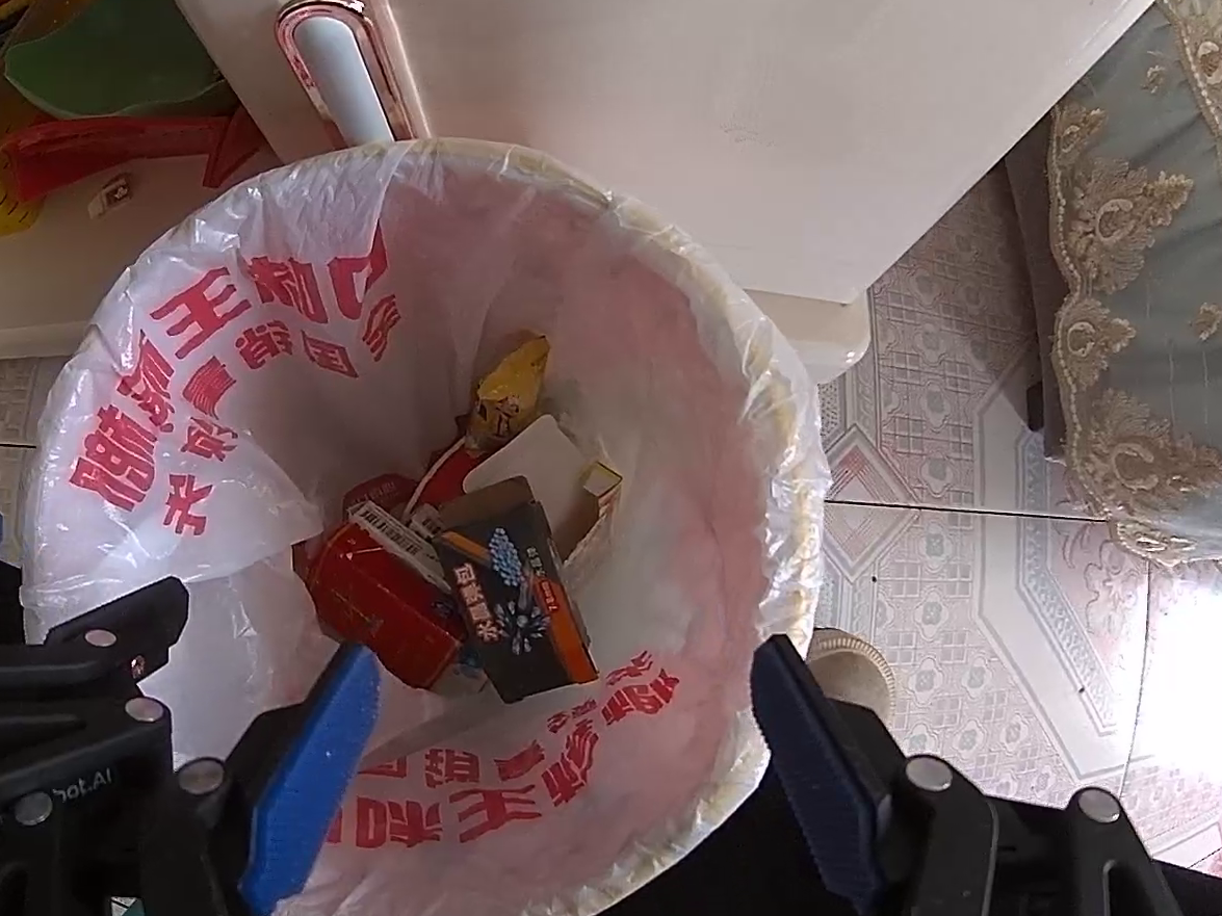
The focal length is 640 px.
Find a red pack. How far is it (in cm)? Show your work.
Pixel: (364, 592)
Edge pixels: (318, 555), (450, 663)
Size in the image = √((450 − 318)² + (663 − 555)²) = 171 px
Actual size ≈ 8.6 cm
Distance from the camera = focal length × actual size ÷ size in the image = 640 × 8.6 ÷ 171 = 32.2 cm
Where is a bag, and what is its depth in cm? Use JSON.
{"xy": [301, 343], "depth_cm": 24.4}
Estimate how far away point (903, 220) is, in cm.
22.9
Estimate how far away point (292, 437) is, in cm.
27.5
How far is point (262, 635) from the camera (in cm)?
24.4
